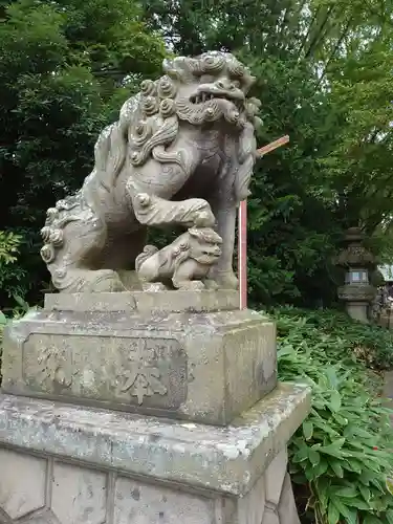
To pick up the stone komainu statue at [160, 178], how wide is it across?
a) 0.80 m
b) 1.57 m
a
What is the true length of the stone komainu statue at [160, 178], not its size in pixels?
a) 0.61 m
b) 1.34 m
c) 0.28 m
b
